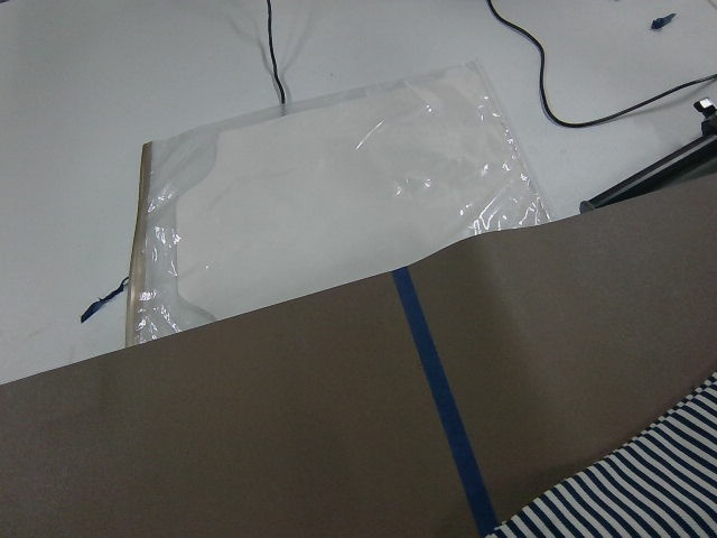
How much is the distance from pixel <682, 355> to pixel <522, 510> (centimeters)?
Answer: 11.9 cm
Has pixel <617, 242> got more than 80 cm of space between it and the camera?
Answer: No
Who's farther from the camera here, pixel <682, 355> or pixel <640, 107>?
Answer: Pixel <640, 107>
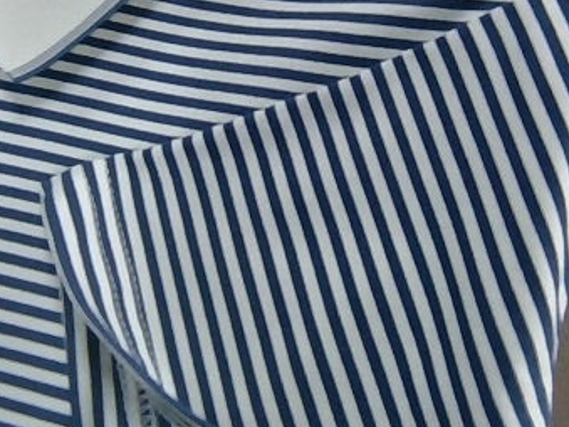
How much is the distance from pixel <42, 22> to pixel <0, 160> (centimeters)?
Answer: 4.3 cm
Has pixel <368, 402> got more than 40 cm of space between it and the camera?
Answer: No
